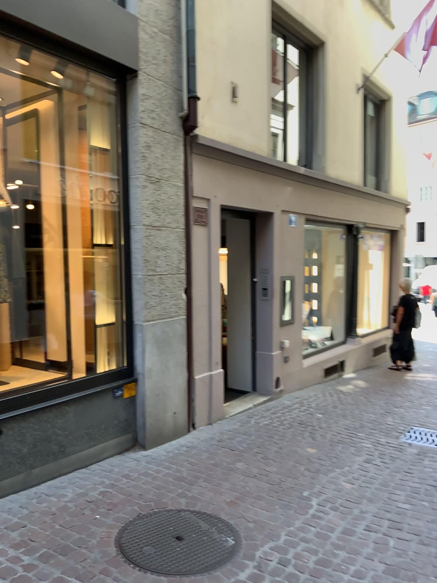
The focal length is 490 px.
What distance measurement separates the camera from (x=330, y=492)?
3.51m

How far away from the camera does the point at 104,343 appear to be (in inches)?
169

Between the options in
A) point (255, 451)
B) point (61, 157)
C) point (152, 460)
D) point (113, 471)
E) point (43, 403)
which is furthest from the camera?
point (61, 157)

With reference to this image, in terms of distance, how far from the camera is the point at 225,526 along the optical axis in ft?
9.74

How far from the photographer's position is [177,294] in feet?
14.8

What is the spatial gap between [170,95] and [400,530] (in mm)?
3853

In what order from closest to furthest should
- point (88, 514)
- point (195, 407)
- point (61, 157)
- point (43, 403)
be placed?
point (88, 514) → point (43, 403) → point (61, 157) → point (195, 407)

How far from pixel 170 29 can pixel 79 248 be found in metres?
2.13

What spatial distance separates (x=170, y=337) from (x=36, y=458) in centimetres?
154

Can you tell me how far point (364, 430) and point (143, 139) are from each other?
138 inches

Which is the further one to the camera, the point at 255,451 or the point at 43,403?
the point at 255,451

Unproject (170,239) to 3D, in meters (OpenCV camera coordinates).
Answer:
(-0.44, -0.46, 4.43)

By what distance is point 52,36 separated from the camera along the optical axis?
349cm

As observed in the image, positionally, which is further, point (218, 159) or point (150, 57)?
point (218, 159)

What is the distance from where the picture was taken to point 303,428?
16.1ft

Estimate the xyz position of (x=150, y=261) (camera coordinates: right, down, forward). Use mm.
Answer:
(-600, -242, 4234)

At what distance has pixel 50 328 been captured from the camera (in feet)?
15.1

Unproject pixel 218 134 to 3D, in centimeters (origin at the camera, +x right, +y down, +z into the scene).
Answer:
(-1, -156, 490)

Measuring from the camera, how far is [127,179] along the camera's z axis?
13.5ft

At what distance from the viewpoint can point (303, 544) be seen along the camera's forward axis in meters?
2.81

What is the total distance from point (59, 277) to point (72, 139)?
1294 mm

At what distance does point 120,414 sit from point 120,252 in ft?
4.51
